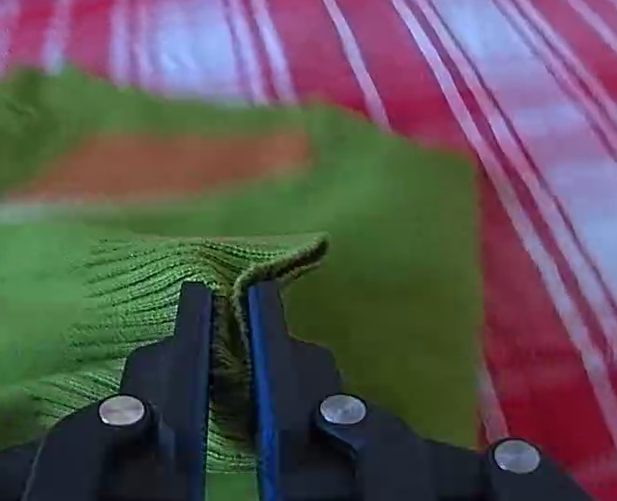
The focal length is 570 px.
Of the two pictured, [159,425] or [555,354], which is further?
[555,354]

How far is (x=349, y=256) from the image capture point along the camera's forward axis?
187mm

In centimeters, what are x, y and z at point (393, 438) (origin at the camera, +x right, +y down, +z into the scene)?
(1.2, 2.6, 7.5)

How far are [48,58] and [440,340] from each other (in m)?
0.265

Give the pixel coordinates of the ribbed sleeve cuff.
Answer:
(188, 269)

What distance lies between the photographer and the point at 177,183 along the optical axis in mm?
227

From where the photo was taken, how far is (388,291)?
18.0 centimetres

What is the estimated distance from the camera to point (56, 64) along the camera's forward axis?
0.945 feet

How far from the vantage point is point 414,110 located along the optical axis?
26.1cm

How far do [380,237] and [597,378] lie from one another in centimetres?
9.3

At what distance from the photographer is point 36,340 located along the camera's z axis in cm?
17.2

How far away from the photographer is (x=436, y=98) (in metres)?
0.266

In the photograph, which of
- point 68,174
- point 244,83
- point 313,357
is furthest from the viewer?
point 244,83

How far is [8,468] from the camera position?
6.7 cm

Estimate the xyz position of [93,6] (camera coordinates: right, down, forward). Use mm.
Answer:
(-135, -153, 322)

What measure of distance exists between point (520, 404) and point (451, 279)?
0.048 m

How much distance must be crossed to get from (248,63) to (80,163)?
4.02 inches
